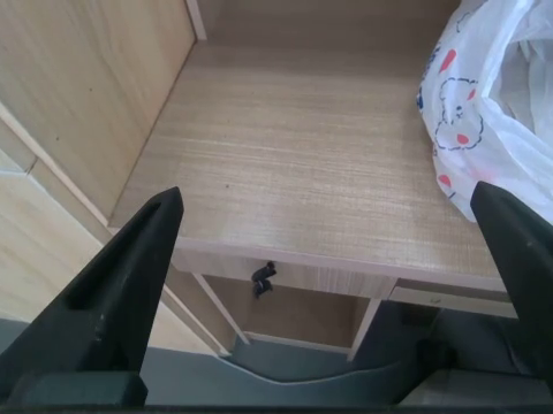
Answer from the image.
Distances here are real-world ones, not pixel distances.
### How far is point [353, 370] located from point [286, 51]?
My estimate is 0.706 metres.

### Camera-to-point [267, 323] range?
That's 0.823 metres.

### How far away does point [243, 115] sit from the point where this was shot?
I'd say 0.429 metres.

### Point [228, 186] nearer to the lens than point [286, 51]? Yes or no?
yes

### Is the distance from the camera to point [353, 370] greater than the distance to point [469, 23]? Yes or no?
yes

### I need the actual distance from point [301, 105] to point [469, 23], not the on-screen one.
approx 0.184 metres

